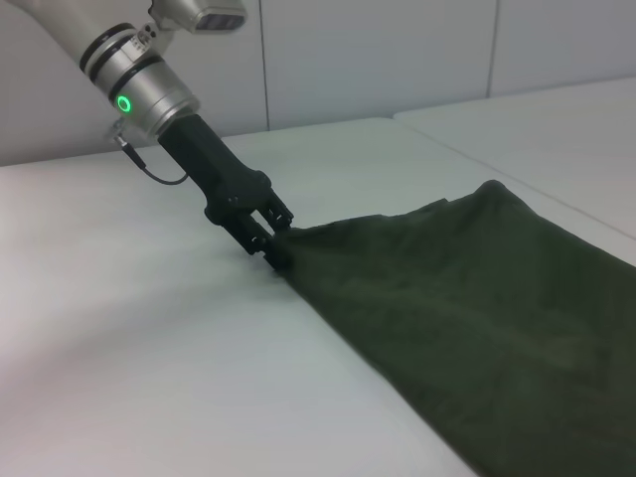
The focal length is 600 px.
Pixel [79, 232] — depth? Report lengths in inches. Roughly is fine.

About 24 inches.

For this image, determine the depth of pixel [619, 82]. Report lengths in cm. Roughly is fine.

About 110 centimeters.

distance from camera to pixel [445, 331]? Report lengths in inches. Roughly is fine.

About 17 inches.

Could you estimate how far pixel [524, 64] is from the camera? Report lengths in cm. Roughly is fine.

About 102 centimeters.

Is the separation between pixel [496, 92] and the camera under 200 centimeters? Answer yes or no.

Yes.

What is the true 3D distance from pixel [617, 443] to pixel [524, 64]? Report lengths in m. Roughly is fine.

About 0.81 meters.

